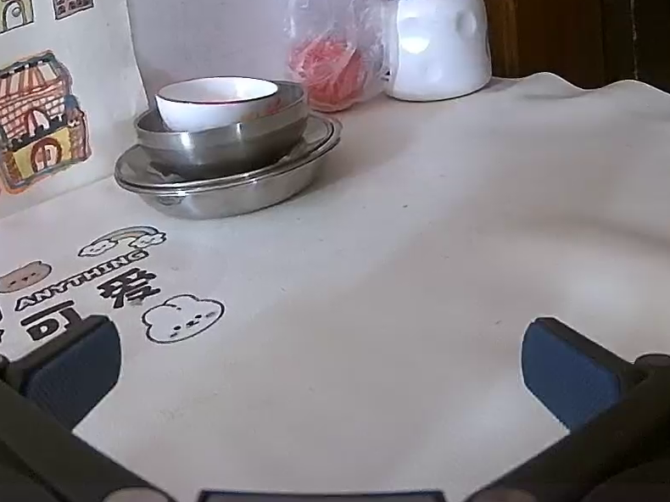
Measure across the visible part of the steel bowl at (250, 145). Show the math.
Real size ≈ 11.3 cm
Edges: (144, 152), (307, 118)
Size in pixels = √((307 − 144)² + (152 − 118)²) = 167 px
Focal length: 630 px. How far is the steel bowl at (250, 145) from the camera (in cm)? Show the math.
Depth = focal length × real size / size in pixels = 630 × 11.3 / 167 = 42.6 cm
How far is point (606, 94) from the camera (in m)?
0.492
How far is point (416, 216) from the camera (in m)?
0.361
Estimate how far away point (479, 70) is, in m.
0.576
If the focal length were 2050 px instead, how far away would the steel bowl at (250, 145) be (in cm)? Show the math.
Depth = focal length × real size / size in pixels = 2050 × 11.3 / 167 = 138.7 cm
